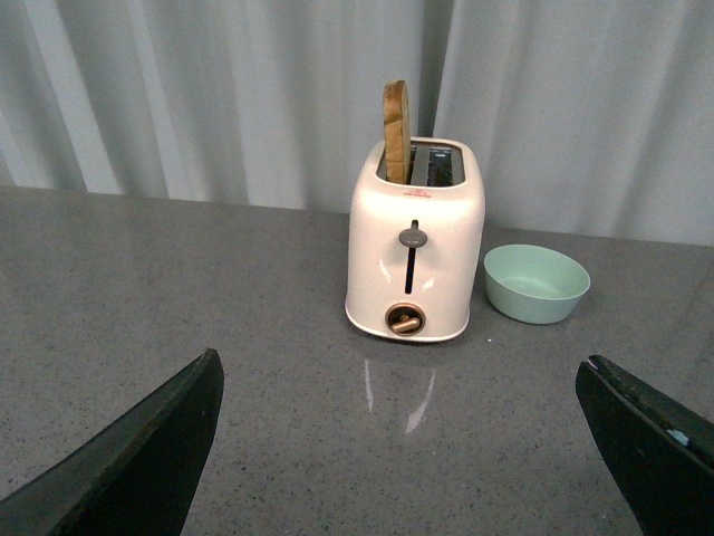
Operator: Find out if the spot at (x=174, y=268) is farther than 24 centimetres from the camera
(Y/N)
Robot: Y
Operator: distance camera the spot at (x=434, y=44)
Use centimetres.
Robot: around 60.4 centimetres
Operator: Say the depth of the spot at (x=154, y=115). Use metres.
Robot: around 0.683 metres
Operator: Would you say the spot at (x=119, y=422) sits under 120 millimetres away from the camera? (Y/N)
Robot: Y
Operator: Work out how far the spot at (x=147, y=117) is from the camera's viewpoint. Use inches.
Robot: around 28.0 inches
